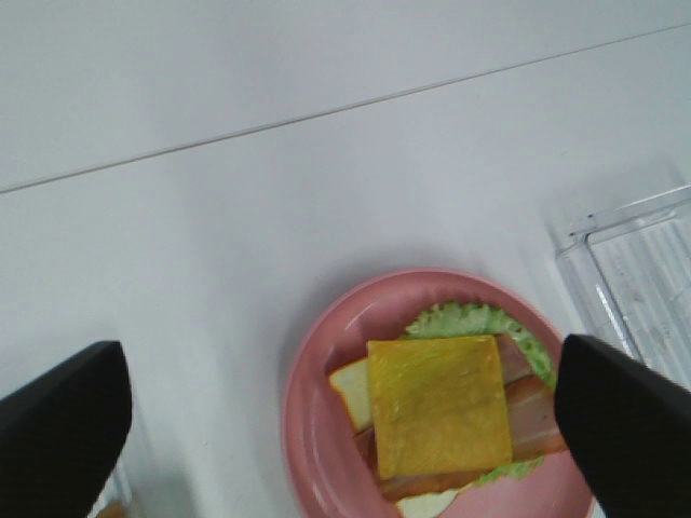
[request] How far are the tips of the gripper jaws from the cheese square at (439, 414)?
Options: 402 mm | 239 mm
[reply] 239 mm
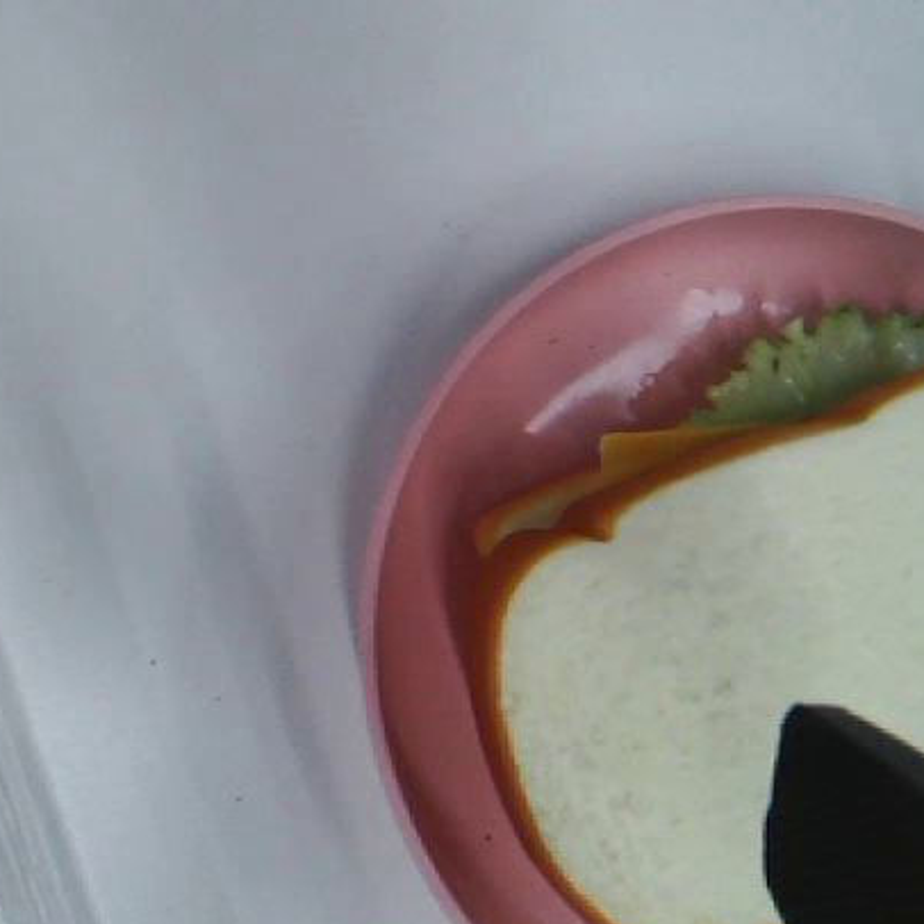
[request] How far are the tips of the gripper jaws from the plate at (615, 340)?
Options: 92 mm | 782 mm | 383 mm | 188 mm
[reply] 188 mm
